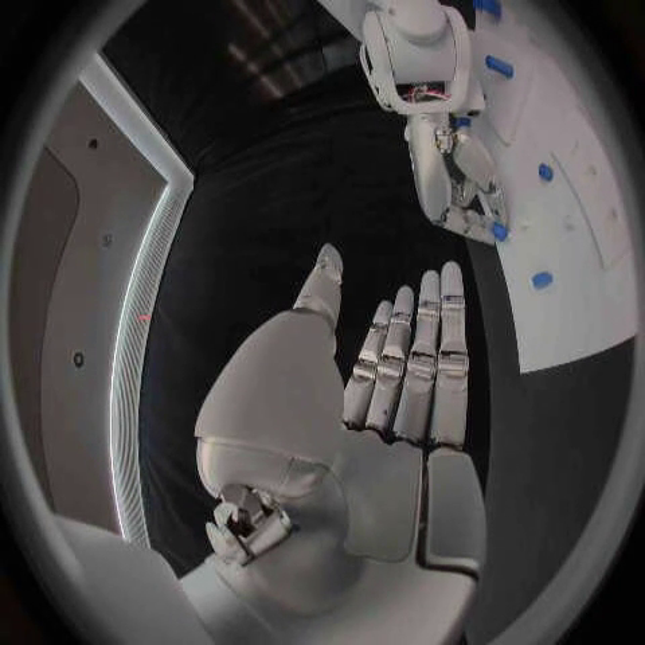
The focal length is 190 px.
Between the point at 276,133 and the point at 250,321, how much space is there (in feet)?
4.206

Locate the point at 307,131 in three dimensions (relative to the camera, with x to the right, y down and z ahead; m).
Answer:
(-0.132, -1.100, 1.036)

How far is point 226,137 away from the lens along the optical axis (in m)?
1.244

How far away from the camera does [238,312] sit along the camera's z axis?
30.13 inches

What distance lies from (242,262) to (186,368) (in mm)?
529

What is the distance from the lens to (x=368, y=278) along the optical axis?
652 mm

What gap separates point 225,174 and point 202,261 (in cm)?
72.2

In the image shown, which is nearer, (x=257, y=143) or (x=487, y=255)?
(x=487, y=255)

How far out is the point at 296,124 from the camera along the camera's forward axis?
1.094m

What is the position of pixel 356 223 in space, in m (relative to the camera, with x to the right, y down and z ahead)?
(0.133, -0.335, 0.727)

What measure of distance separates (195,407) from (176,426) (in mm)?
184

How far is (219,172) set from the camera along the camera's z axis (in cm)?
122.4

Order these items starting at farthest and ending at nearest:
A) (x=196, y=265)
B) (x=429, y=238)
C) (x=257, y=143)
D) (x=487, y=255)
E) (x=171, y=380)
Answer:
(x=257, y=143) > (x=196, y=265) > (x=171, y=380) > (x=429, y=238) > (x=487, y=255)

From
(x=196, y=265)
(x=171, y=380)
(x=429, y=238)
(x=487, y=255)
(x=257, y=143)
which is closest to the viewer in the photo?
(x=487, y=255)

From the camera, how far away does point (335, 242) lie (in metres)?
0.728

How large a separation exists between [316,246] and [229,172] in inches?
43.64

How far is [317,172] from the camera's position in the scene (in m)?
0.876

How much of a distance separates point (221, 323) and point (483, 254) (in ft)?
3.122

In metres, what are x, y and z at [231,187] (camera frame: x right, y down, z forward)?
(-0.673, -0.779, 1.080)

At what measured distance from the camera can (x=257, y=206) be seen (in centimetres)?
92.9

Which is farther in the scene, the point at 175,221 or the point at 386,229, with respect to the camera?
the point at 175,221

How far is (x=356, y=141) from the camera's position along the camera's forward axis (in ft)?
2.886

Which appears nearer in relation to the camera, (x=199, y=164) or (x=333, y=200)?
(x=333, y=200)
